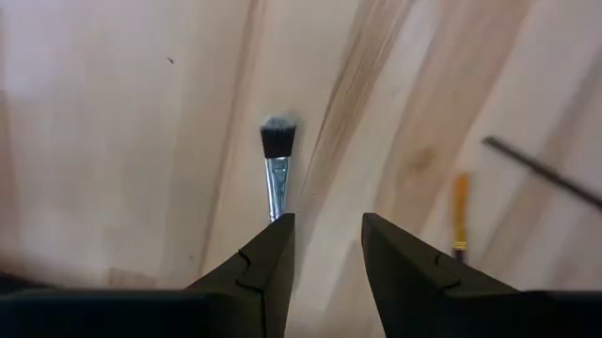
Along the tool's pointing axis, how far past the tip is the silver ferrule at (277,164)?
8.5 centimetres
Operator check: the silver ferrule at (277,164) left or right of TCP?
left
